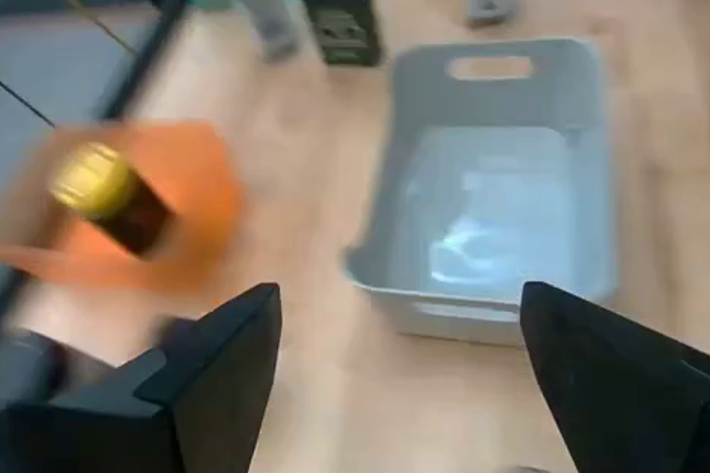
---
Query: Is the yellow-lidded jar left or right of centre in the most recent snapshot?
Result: Left.
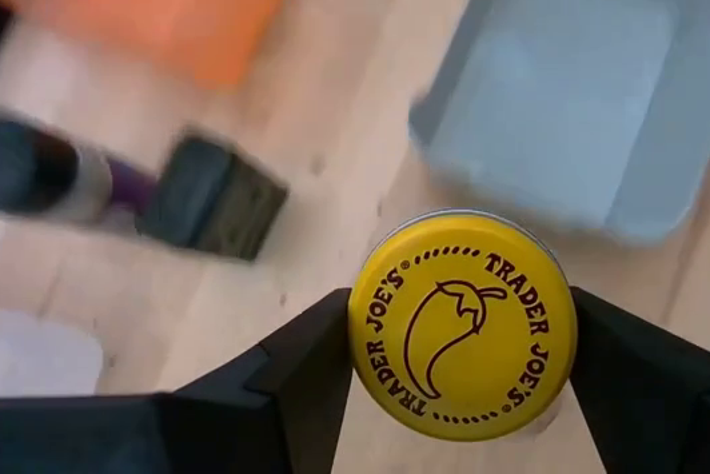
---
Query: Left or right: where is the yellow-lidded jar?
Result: Right.
